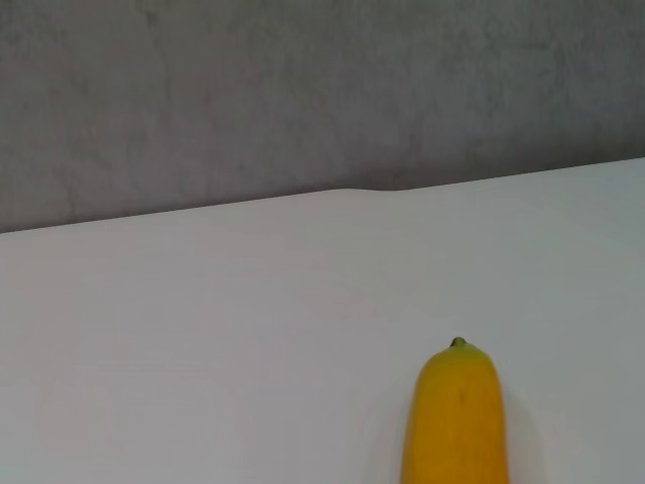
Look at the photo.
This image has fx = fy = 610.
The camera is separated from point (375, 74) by 47.9 cm.
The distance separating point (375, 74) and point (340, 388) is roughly 26.3 cm.
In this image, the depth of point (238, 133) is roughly 48.8 cm.
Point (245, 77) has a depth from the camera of 46.9 cm.
